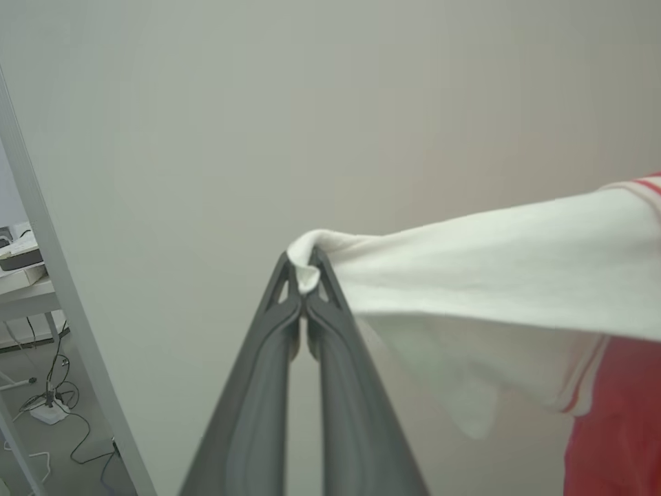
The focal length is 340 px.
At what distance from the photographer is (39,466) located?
979mm

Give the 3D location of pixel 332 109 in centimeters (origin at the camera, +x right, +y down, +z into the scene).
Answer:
(0.2, -12.0, 29.0)

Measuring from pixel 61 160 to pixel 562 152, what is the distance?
45.7 centimetres

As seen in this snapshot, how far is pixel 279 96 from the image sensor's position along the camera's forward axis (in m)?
0.282

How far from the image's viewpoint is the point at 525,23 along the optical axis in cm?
28.8

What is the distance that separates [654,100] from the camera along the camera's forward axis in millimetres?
321

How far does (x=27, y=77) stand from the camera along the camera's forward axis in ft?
0.823

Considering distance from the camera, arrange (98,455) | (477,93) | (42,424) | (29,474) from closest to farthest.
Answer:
(477,93)
(29,474)
(98,455)
(42,424)

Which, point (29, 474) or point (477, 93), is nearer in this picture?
point (477, 93)

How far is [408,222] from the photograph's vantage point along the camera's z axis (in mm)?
325

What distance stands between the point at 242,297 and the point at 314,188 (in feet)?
0.421

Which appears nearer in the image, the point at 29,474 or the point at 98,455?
the point at 29,474

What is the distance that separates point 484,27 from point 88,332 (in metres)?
0.470

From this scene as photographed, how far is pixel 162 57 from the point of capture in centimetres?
26.2

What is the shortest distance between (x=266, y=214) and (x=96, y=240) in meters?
0.168

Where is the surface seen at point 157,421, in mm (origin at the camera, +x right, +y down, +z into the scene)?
(-192, 194, 354)

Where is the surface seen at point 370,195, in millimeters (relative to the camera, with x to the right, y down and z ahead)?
(36, -48, 312)

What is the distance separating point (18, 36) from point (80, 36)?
0.185 feet

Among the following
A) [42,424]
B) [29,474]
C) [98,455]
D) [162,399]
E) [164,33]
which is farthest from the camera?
[42,424]

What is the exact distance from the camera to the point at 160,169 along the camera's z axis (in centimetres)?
28.7

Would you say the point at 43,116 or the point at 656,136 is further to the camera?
the point at 656,136

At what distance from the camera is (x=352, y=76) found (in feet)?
0.933

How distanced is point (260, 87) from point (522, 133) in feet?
0.765
